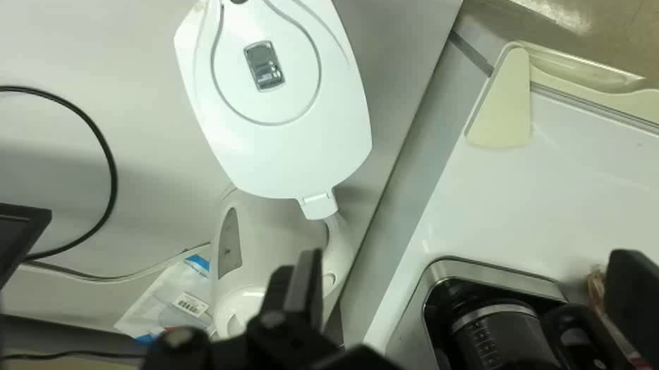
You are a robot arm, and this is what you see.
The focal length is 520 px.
The cabinet at pixel (x=593, y=189) is at a depth of 69.4 centimetres.
From the lens, the white filter jug at pixel (x=275, y=98) is about 42.3 centimetres away.
The spot at pixel (x=286, y=125) has a depth from the camera of 43.4 centimetres.
From the cabinet at pixel (x=593, y=189) to the white filter jug at pixel (x=275, y=98) it is 49.5 centimetres.
The photo places the spot at pixel (x=362, y=71) at a depth of 72.7 centimetres.
The spot at pixel (x=137, y=8) has a depth from the camera of 64.2 centimetres.
In this image, the depth of the spot at pixel (x=101, y=337) is roughly 89.8 centimetres.
